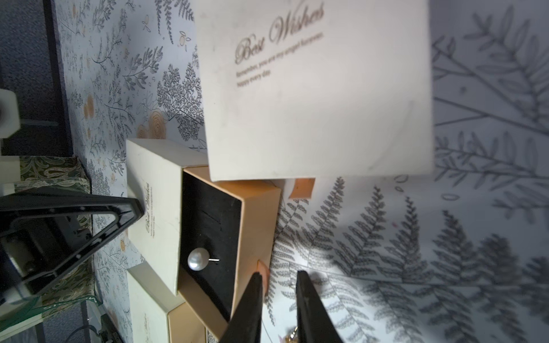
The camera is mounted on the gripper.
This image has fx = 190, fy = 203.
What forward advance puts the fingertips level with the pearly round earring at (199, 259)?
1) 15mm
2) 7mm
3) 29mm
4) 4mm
3
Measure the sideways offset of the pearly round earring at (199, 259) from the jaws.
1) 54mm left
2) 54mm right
1
